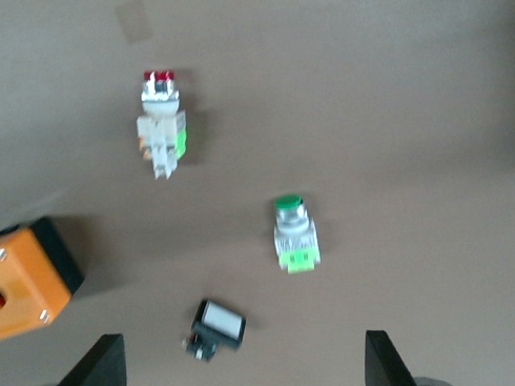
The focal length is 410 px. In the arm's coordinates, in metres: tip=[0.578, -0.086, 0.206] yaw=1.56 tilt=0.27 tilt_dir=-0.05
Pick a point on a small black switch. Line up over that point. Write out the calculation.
Small black switch: at (214, 326)
Going straight down, the gripper lands at: (263, 174)
Error right in the image ~ -0.049 m
Error up in the image ~ -0.141 m
Image right, in the arm's axes = (cos(yaw), sin(yaw)) = (cos(1.56), sin(1.56)) = (0.011, 1.000)
Image up, in the arm's axes = (-sin(yaw), cos(yaw)) = (-1.000, 0.011)
Move = error right * image right + error up * image up = -0.049 * (0.011, 1.000) + (-0.141) * (-1.000, 0.011) = (0.140, -0.051) m
New position = tip + move = (0.578, -0.086) + (0.140, -0.051) = (0.718, -0.137) m
Length of the move = sqrt(0.140**2 + (-0.051)**2) = 0.149 m
Lined up before the move (within 0.02 m)? 0.149 >= 0.02, so no
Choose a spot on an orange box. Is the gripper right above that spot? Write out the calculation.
Orange box: at (1, 283)
Going straight down, the gripper lands at: (263, 174)
Error right in the image ~ -0.213 m
Error up in the image ~ -0.067 m
Image right, in the arm's axes = (cos(yaw), sin(yaw)) = (cos(1.56), sin(1.56)) = (0.011, 1.000)
Image up, in the arm's axes = (-sin(yaw), cos(yaw)) = (-1.000, 0.011)
Move = error right * image right + error up * image up = -0.213 * (0.011, 1.000) + (-0.067) * (-1.000, 0.011) = (0.065, -0.214) m
New position = tip + move = (0.578, -0.086) + (0.065, -0.214) = (0.643, -0.300) m
Length of the move = sqrt(0.065**2 + (-0.214)**2) = 0.224 m
Lined up (within 0.02 m)? 0.224 >= 0.02, so no
